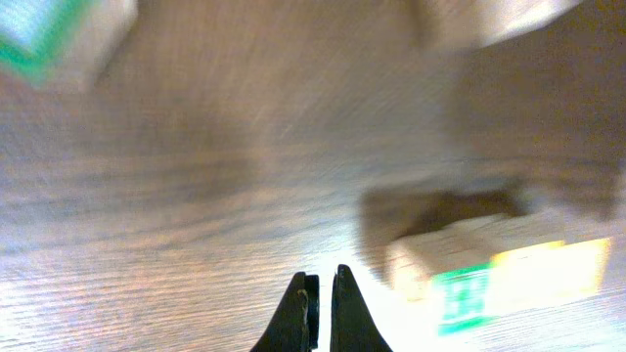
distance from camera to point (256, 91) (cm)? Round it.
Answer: 11 cm
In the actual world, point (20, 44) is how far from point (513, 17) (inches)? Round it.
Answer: 5 in
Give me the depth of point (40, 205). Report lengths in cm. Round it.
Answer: 10 cm
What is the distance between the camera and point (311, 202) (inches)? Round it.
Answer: 5 in
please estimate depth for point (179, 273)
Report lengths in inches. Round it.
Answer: 5 in
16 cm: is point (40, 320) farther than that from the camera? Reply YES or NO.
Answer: NO
